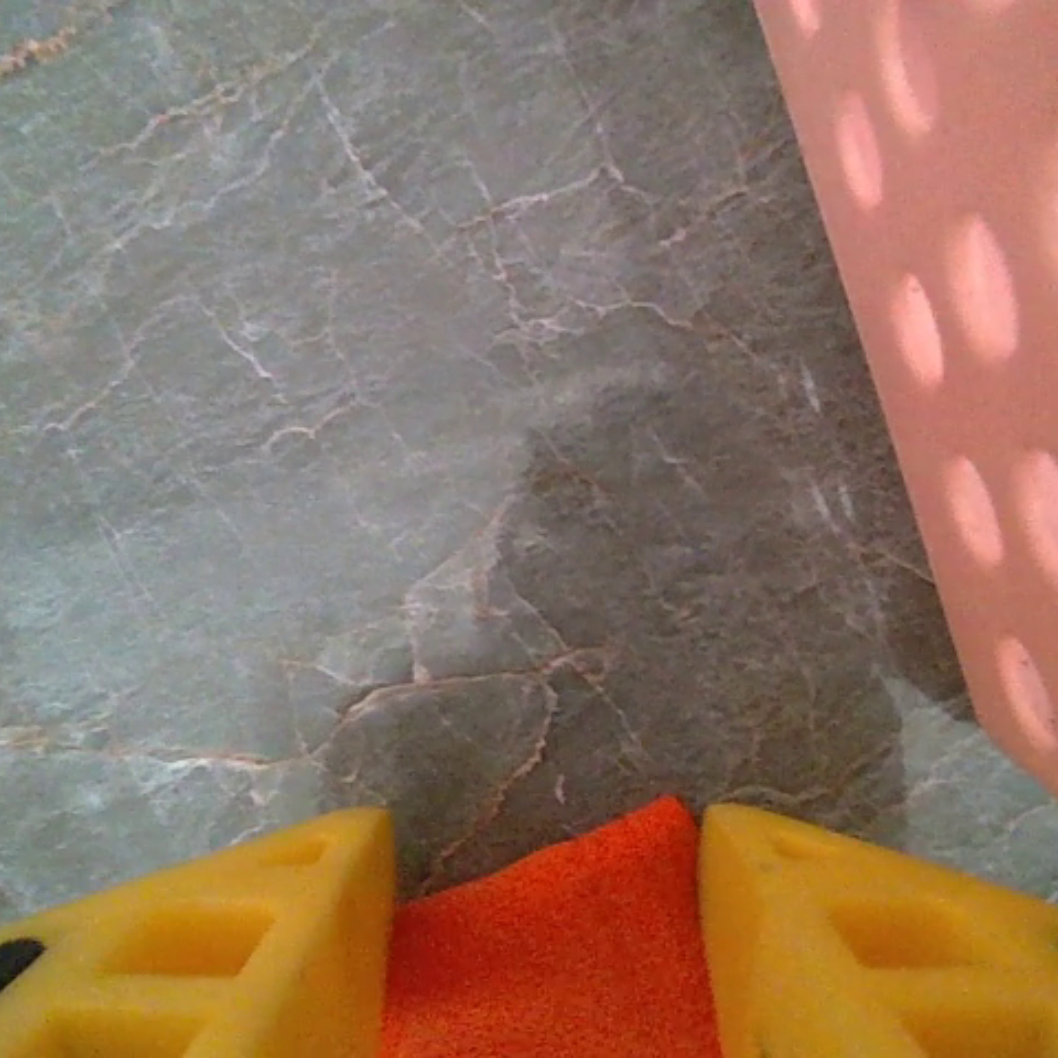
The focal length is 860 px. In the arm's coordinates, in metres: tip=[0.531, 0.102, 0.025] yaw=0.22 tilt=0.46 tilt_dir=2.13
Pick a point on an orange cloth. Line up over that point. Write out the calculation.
Orange cloth: at (563, 957)
Where the gripper would land: (550, 839)
Offset right in the picture ≈ 0.001 m
Offset up in the picture ≈ -0.013 m
Picture right, in the arm's axes = (cos(yaw), sin(yaw)) = (cos(0.22), sin(0.22)) = (0.976, 0.218)
Picture up, in the arm's axes = (-sin(yaw), cos(yaw)) = (-0.218, 0.976)
Move = offset right × picture right + offset up × picture up = 0.001 × (0.976, 0.218) + (-0.013) × (-0.218, 0.976) = (0.004, -0.012) m
Target = tip + move = (0.531, 0.102) + (0.004, -0.012) = (0.535, 0.090) m
Length of the move = √(0.004² + (-0.012)²) = 0.013 m
Lined up already (within 0.02 m)? 0.013 < 0.02, so yes
